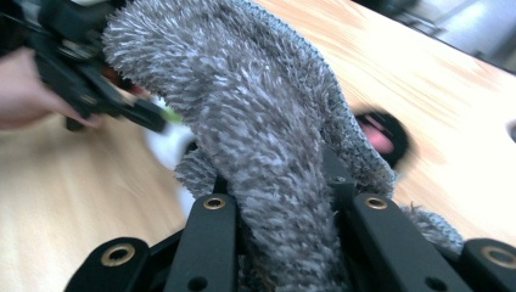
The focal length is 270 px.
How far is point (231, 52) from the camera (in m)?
0.09
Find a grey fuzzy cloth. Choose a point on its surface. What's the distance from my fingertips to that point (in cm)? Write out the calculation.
Where the fingertips would meet: pixel (278, 161), depth ≈ 11.2 cm
Grey fuzzy cloth: pixel (242, 77), depth ≈ 8.9 cm
Ahead = object depth − fingertip depth = 8.9 − 11.2 = -2.3 cm
Right of the fingertips ≈ -1.4 cm
Down from the fingertips ≈ -3.0 cm
Distance = √(ahead² + right² + down²) = √((-2.3)² + (-1.4)² + (-3.0)²) = 4.0 cm
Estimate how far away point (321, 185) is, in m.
0.08
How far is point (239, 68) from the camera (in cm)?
9.1
